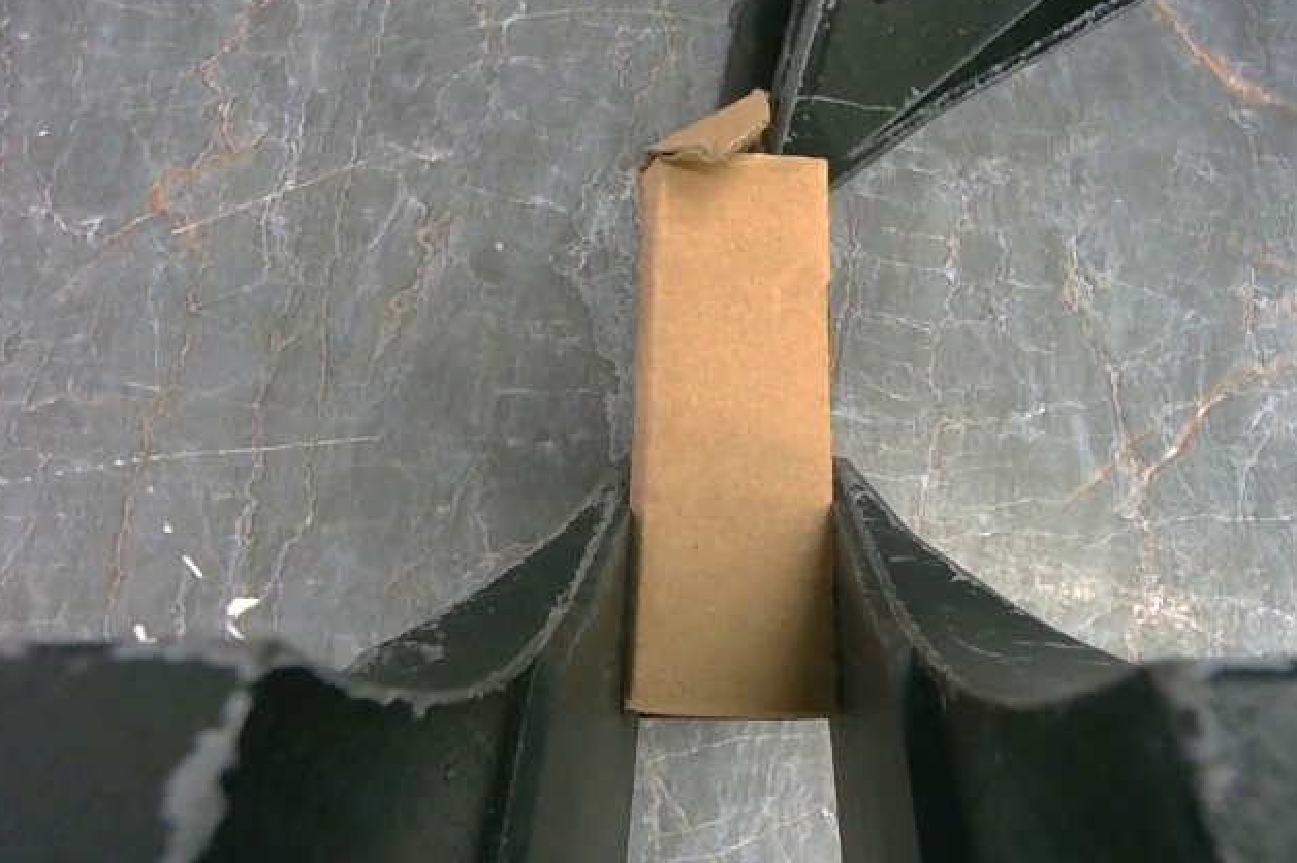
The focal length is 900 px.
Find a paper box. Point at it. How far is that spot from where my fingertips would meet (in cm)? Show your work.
Where the fingertips would meet: at (733, 482), depth ≈ 14.9 cm
Paper box: at (728, 327), depth ≈ 12.7 cm
Ahead = object depth − fingertip depth = 12.7 − 14.9 = -2.2 cm
Right of the fingertips ≈ 0.0 cm
Down from the fingertips ≈ -2.5 cm
Distance = √(ahead² + right² + down²) = √((-2.2)² + 0.0² + (-2.5)²) = 3.3 cm
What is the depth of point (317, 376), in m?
0.255
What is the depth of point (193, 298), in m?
0.261
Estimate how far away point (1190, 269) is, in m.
0.288
